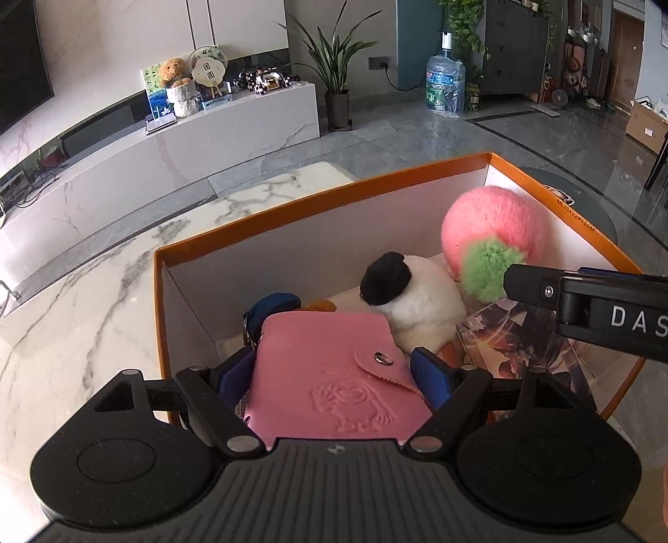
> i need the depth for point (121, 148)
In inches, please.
39.8 in
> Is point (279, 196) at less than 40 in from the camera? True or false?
true
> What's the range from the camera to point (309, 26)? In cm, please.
127.2 cm
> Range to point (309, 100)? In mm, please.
1326 mm
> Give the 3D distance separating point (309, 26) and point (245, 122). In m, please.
0.711 m
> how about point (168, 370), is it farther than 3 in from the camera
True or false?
true
